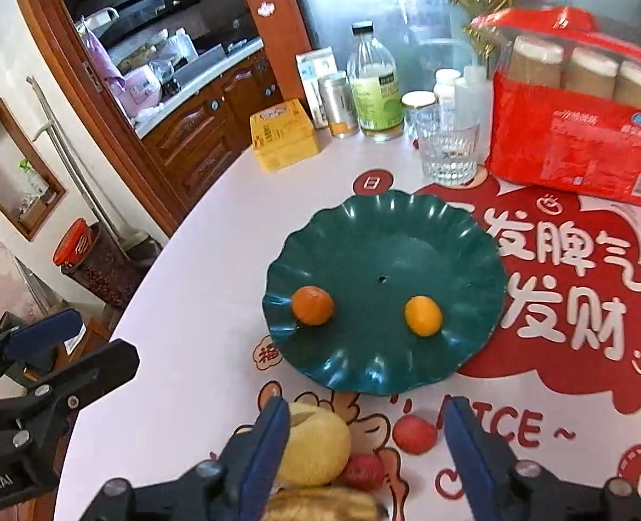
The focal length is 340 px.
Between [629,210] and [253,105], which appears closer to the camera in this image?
[629,210]

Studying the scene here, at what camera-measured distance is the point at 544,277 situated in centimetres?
29.2

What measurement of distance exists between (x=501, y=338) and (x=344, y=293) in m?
0.162

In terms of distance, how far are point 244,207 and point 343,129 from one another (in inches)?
8.51

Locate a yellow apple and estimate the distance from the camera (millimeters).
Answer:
(319, 450), 201 millimeters

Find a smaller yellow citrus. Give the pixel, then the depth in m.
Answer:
(422,315), 0.273 m

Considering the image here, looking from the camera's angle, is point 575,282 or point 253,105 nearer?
point 575,282

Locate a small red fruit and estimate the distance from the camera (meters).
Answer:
[415,434], 0.214 meters

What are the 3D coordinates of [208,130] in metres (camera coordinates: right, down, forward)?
(-0.527, -0.612, 1.417)

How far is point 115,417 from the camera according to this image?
34.3 centimetres

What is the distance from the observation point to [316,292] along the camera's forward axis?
0.314 metres

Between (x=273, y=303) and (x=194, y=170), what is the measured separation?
1.255m

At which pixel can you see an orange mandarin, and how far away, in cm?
[312,305], 30.7 cm

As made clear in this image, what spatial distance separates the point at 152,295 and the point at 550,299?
0.515 meters

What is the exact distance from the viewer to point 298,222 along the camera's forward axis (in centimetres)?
44.8

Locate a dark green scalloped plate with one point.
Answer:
[393,228]

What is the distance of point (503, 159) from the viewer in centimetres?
37.3

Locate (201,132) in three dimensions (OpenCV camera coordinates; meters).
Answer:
(-0.548, -0.593, 1.383)

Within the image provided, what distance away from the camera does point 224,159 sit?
1546mm

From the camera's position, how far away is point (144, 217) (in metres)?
1.303

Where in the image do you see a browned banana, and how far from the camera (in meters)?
(310,512), 0.182 meters

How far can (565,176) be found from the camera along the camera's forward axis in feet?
1.094

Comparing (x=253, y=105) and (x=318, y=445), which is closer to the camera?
(x=318, y=445)
